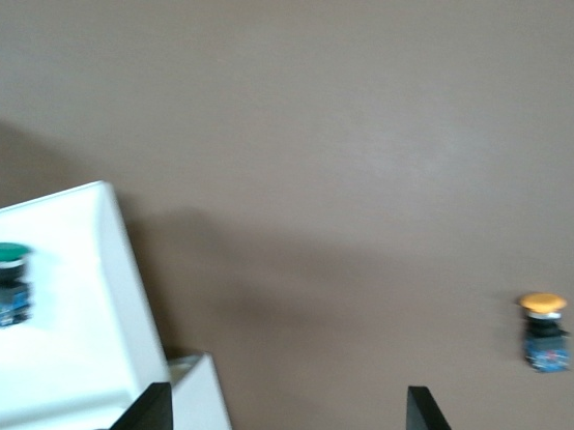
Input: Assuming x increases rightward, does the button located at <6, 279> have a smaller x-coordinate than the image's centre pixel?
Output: yes
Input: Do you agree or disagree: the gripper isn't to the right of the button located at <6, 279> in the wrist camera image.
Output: disagree
